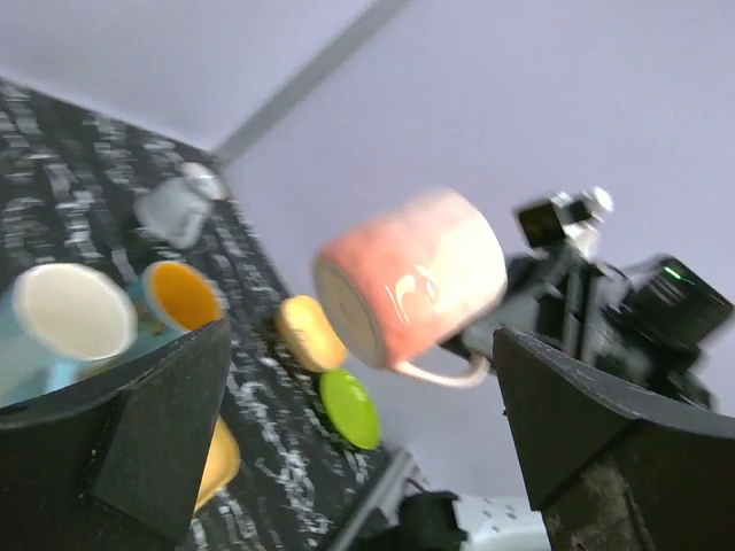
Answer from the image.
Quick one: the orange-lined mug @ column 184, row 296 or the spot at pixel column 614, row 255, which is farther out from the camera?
The spot at pixel column 614, row 255.

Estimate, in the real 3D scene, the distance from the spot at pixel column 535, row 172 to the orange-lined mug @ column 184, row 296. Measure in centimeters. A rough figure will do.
Close to 62 cm.

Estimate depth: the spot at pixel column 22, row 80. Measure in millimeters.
It's 591 mm away.

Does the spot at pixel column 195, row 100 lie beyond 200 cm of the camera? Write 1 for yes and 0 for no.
0

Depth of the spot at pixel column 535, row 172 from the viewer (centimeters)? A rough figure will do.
I'd estimate 78 cm.

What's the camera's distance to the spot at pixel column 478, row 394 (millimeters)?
833 mm or so.

